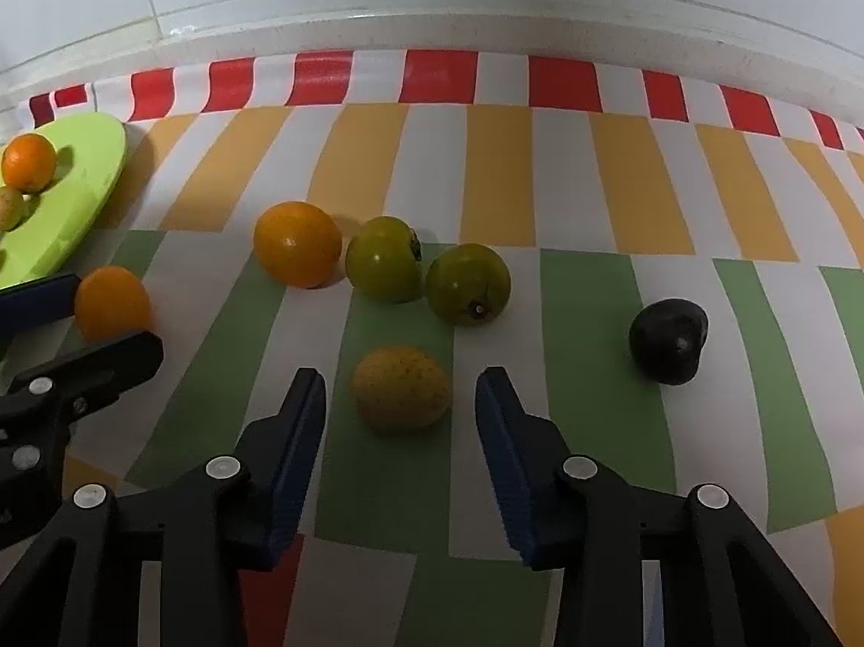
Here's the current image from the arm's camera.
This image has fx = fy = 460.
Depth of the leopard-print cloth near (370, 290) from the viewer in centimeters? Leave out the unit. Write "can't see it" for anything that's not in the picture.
can't see it
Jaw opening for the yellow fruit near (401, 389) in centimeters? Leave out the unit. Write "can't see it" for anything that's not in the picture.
2.8
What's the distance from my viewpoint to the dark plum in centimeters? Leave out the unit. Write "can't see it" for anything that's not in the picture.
12.5
